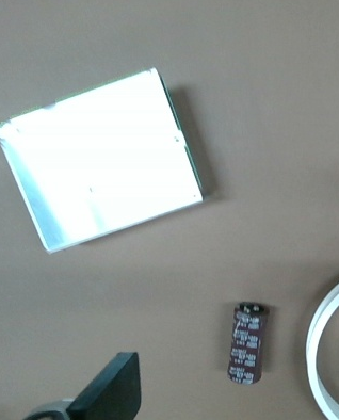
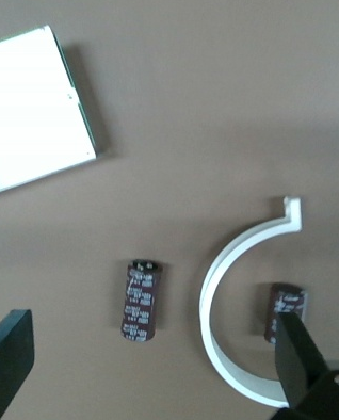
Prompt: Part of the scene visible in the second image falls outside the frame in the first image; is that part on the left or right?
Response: right

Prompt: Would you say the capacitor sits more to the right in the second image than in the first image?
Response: no

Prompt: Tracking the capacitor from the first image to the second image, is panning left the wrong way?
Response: no

